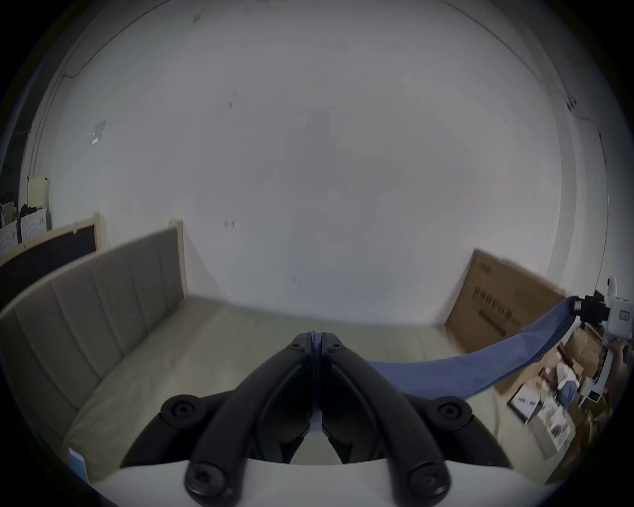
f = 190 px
**How far off is the spot at pixel (x=430, y=166) from whoever took this picture (centimetres)? Digits only.**
67.8

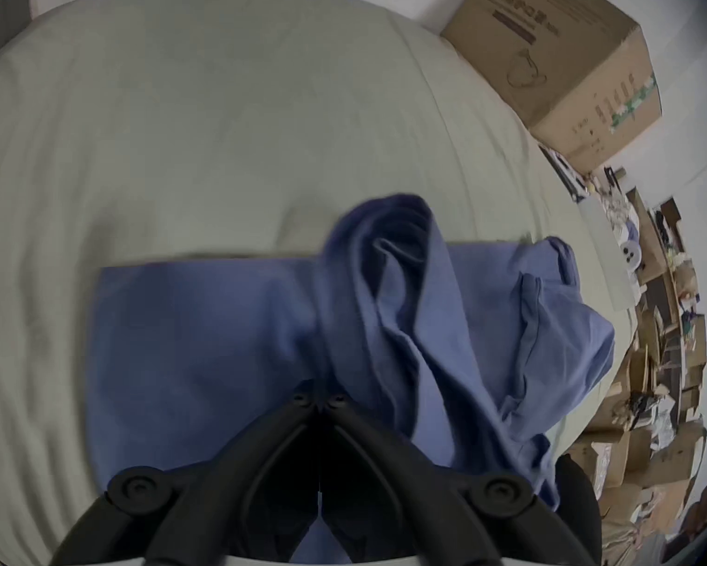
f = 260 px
**How far off is the spot at pixel (x=297, y=46) from whoever took this picture (centimetres)? Digits only.**
22.1

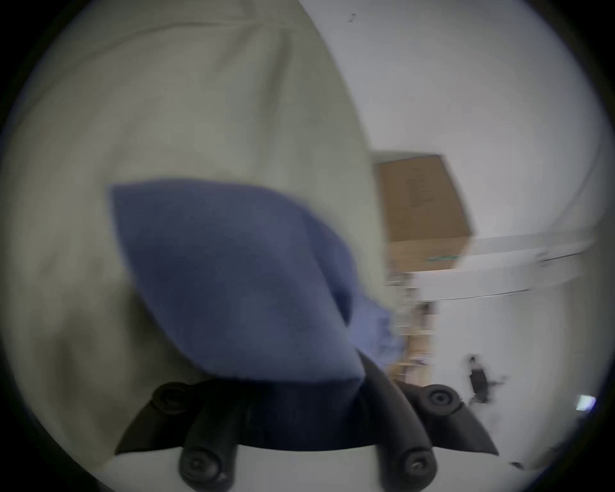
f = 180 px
**How far off is the spot at pixel (x=458, y=242) from whoever took this picture (centimetres)? Digits only.**
71.3

